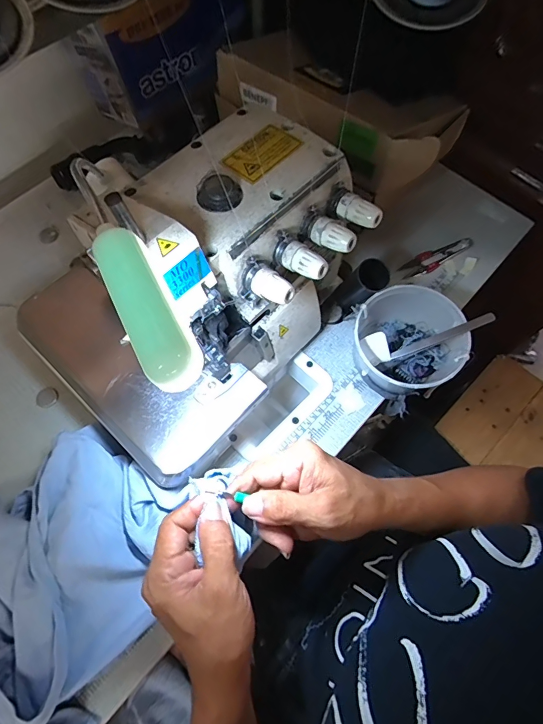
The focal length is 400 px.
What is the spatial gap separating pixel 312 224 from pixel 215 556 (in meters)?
0.258

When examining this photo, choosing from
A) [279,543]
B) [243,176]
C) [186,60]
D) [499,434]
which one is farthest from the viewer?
[499,434]

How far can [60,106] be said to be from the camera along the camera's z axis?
600 millimetres

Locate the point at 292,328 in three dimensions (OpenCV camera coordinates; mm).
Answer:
(22, -34, 405)

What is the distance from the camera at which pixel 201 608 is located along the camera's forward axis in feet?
0.781

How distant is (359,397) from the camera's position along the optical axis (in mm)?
453

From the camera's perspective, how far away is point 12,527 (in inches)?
13.38

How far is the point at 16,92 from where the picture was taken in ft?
1.833

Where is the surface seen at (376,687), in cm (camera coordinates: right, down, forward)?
(6.5, 20.1, 24.8)

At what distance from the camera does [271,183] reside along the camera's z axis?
0.317 m

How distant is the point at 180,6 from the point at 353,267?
1.308 feet

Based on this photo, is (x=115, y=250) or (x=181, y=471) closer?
(x=115, y=250)

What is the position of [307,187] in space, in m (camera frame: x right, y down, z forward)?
(0.028, -0.137, 0.313)

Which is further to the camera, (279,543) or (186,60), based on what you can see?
(186,60)

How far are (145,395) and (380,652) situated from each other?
25.5 centimetres

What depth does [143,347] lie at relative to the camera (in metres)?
0.164

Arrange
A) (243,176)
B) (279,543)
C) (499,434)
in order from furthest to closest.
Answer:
(499,434)
(243,176)
(279,543)

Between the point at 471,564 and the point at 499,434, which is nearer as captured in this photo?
the point at 471,564

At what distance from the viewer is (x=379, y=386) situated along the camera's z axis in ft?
1.453

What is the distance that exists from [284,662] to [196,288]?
32.1 centimetres

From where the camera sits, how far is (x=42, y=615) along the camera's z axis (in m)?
0.316

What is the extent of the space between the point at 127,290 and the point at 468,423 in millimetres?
645

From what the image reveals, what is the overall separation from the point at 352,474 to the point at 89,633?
0.251m
